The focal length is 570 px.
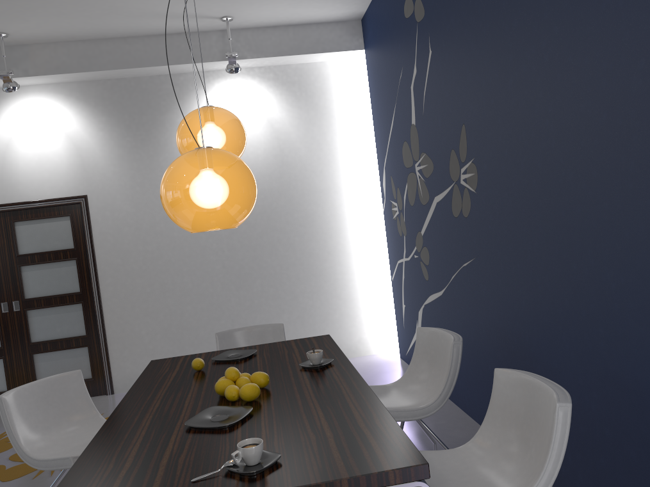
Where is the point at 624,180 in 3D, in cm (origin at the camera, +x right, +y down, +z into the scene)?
(111, -23, 210)

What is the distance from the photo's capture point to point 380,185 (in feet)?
19.2

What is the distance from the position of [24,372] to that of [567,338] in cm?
526

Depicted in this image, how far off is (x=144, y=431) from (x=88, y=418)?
4.39 feet

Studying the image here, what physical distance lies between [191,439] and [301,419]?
41cm

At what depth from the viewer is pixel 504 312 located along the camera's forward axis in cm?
327

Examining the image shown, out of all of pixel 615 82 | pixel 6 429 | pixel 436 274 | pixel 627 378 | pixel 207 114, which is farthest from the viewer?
pixel 436 274

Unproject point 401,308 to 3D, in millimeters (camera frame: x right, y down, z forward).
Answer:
(758, 645, 5603)

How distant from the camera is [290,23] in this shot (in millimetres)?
5640

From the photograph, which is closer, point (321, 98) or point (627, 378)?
point (627, 378)

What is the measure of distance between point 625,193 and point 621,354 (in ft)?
2.12

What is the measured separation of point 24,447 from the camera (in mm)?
2941

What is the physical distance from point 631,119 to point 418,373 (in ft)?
6.23

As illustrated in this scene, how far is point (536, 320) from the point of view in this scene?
2.91m

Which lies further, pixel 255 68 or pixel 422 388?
pixel 255 68

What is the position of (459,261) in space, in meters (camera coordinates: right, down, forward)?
(0.92, 0.12, 3.88)

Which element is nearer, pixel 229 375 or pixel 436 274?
pixel 229 375

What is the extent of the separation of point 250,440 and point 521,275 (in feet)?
5.94

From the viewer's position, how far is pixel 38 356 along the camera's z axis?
18.9ft

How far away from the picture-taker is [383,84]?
5.26 meters

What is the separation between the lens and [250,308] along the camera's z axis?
6008 mm

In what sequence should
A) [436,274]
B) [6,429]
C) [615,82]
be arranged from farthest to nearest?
1. [436,274]
2. [6,429]
3. [615,82]

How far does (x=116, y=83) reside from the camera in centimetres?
578
